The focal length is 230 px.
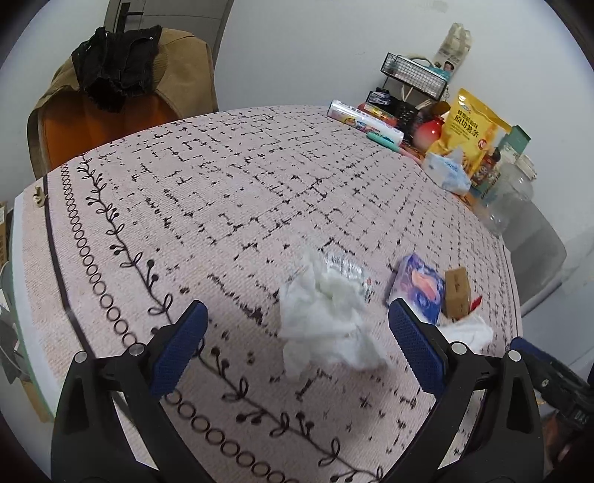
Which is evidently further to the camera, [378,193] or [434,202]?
[434,202]

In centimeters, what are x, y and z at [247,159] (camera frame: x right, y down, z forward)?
(-6.1, -9.7, 26.6)

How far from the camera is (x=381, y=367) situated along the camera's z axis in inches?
5.57

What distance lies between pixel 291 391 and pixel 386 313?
104 mm

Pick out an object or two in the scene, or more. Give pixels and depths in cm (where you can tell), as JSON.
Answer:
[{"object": "small cardboard box", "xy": [459, 294], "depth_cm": 17.7}, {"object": "purple snack wrapper", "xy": [418, 288], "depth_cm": 18.3}, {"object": "crumpled white tissue", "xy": [323, 327]}, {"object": "patterned tablecloth", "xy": [223, 193], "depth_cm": 21.1}]

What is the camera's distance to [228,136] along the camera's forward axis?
29.4 centimetres

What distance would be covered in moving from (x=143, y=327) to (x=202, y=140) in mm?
248

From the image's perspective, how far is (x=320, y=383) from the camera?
0.124 meters

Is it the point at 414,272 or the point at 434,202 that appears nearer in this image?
the point at 414,272

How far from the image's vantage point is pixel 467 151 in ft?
1.700

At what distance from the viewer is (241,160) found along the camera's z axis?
0.852 feet

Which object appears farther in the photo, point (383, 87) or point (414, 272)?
point (383, 87)

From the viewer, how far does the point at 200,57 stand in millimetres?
403

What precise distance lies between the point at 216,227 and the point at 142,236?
64mm

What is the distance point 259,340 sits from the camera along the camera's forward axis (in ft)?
0.437

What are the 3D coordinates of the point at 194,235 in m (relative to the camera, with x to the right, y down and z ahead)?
(-0.081, -0.002, 0.169)

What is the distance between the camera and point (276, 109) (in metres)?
0.438

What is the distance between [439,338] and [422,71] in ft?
3.019
